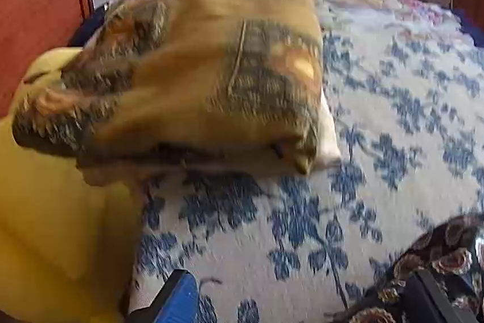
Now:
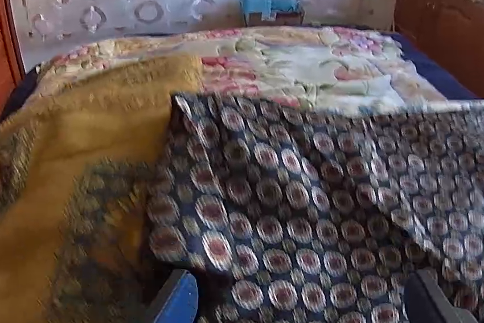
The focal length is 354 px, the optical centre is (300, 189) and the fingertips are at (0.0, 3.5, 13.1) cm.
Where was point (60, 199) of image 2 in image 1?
[220, 35]
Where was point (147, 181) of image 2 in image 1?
[299, 37]
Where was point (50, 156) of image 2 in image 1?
[194, 18]
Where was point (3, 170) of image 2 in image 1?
[141, 27]
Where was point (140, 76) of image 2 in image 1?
out of view
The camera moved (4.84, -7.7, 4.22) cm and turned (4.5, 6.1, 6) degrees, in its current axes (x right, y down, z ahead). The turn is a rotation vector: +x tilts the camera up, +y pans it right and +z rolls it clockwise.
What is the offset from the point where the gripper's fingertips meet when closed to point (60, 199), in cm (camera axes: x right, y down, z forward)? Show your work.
Match in image 1: (220, 35)
Lens distortion: too large to triangulate
Estimated depth: about 15.8 cm
Right of the camera: about -13.0 cm
Down from the camera: about 0.6 cm
From the fingertips = (right, down, depth) - fingertips = (-13.0, 0.6, 15.8) - (0.0, 3.5, 13.1) = (-13.0, -2.9, 2.7) cm
Is that point where the fingertips would close? no
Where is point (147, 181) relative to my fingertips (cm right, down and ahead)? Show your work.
Match in image 1: (299, 37)
Lens distortion: too large to triangulate
Estimated depth: about 17.6 cm
Right of the camera: about -8.2 cm
Down from the camera: about -0.4 cm
From the fingertips = (right, down, depth) - fingertips = (-8.2, -0.4, 17.6) - (0.0, 3.5, 13.1) = (-8.2, -3.9, 4.5) cm
Is that point where the fingertips would close? no
